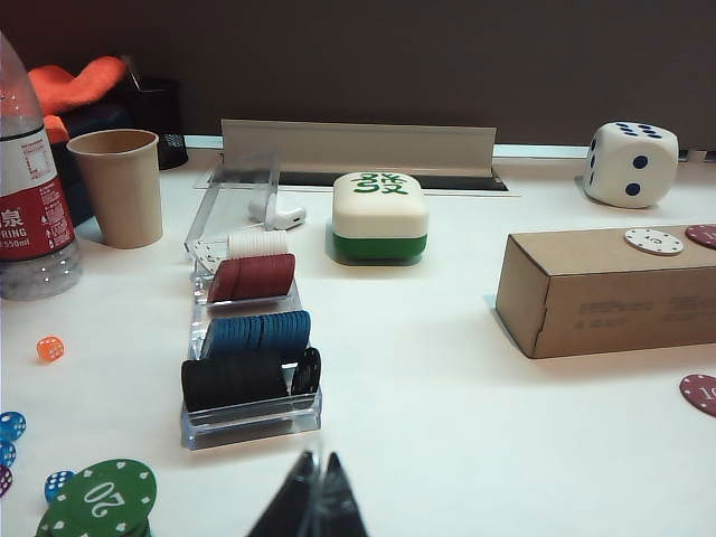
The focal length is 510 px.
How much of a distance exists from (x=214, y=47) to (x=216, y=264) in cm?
38.0

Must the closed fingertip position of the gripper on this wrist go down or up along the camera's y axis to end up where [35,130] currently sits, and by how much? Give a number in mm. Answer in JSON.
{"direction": "up", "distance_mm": 133}

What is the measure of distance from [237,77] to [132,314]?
0.40 m

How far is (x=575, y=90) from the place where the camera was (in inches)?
26.91

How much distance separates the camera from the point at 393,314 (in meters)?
0.39

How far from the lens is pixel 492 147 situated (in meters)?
0.69

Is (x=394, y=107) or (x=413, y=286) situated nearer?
(x=413, y=286)

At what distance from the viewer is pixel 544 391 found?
12.81 inches

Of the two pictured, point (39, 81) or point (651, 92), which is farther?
point (651, 92)

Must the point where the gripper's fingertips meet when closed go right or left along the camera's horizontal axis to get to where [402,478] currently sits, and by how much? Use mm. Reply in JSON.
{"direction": "right", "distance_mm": 27}

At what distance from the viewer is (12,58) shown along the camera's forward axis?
13.02 inches

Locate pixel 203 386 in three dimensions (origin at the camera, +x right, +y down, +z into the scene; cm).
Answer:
(-8.6, 6.1, 26.6)

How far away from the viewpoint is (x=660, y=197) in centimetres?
58.6

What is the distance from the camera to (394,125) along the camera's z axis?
669 mm

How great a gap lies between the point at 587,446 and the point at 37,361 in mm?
344

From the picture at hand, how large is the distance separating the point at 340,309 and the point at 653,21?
1.863 ft

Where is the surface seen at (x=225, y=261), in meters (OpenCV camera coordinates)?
(-0.105, -0.006, 0.377)

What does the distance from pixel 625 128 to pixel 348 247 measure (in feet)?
1.24

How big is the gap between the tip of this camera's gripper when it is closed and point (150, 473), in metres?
0.14

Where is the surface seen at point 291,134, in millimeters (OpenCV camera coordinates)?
(-100, -178, 669)

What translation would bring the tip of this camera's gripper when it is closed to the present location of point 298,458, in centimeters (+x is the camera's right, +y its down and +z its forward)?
(-2.8, 6.4, 17.9)

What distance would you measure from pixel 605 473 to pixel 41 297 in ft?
1.32

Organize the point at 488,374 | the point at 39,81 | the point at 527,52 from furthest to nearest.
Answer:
the point at 527,52, the point at 39,81, the point at 488,374

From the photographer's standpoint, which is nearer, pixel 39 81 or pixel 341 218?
pixel 341 218

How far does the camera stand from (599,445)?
289 mm

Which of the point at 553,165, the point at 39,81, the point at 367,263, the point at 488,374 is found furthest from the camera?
the point at 553,165

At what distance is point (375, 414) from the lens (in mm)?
303
